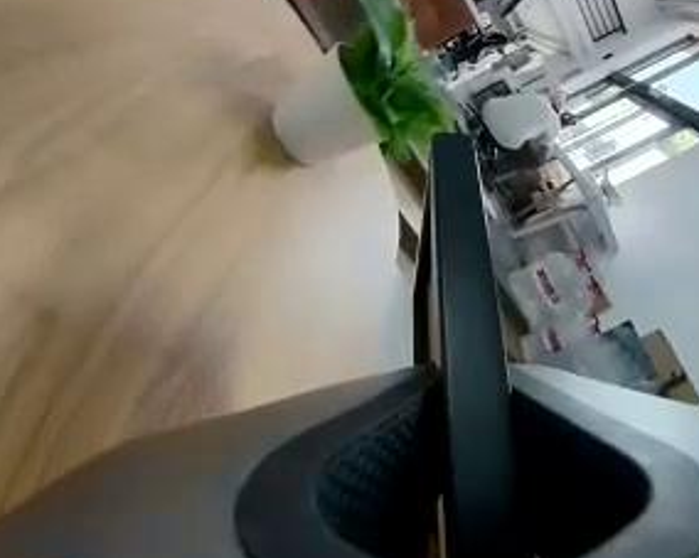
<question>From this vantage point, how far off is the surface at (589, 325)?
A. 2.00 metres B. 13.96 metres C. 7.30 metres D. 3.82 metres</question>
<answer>A.</answer>
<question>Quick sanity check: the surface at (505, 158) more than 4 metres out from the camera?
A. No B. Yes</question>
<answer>A.</answer>
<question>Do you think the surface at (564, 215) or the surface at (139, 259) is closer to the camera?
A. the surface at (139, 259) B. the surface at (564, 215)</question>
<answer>A.</answer>
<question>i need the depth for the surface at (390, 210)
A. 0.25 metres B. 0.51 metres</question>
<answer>B.</answer>
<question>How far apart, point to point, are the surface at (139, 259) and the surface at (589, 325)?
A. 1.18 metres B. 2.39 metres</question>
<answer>B.</answer>
